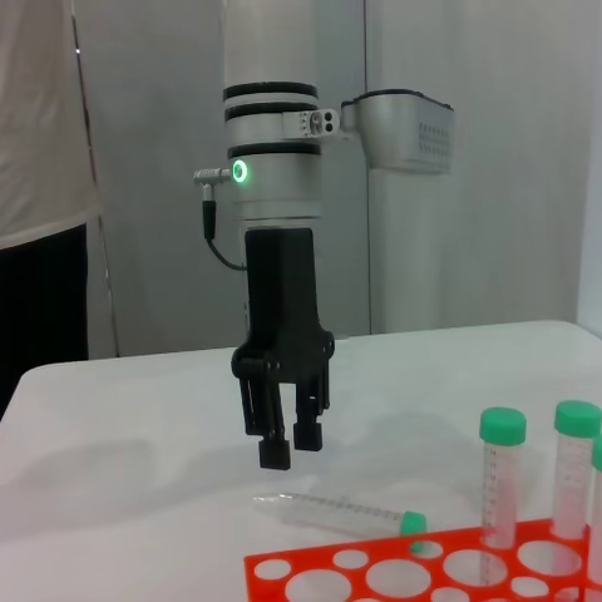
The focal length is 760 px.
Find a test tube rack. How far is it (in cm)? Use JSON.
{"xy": [321, 557], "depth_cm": 37.8}
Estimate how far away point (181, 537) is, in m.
0.48
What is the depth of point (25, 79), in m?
0.86
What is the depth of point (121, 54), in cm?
157.9
